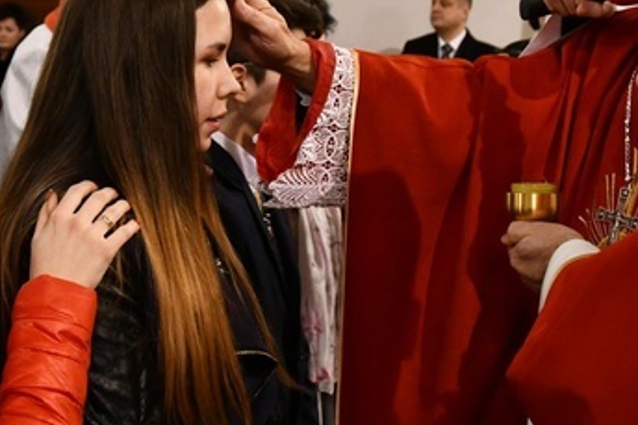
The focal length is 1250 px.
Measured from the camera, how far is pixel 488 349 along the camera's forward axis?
2.26m

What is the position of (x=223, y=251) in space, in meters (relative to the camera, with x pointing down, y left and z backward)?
(0.06, 0.15, -1.96)

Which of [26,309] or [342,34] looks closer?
[26,309]

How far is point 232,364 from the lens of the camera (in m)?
1.83

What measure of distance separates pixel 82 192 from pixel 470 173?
807 mm

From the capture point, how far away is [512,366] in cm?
140

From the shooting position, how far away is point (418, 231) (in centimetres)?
232

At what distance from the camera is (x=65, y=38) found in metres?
1.94

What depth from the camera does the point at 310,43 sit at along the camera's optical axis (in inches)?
89.1

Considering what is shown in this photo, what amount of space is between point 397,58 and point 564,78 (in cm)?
31

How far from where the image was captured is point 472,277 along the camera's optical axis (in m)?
2.27

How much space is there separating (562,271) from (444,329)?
0.89 meters

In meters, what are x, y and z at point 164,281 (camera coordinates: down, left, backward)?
(0.10, 0.22, -1.79)

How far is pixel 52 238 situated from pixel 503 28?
6147mm

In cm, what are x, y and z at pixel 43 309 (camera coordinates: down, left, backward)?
(13, 37, -167)

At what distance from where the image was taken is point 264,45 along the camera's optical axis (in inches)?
87.6

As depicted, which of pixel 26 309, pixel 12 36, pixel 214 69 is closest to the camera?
pixel 26 309

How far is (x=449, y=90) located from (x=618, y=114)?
1.06 ft

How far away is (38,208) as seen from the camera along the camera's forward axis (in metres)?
1.83

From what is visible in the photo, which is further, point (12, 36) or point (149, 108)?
point (12, 36)

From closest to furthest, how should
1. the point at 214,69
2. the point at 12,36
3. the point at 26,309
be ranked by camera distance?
the point at 26,309
the point at 214,69
the point at 12,36

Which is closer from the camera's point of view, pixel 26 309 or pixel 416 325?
pixel 26 309

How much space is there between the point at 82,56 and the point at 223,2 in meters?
0.27
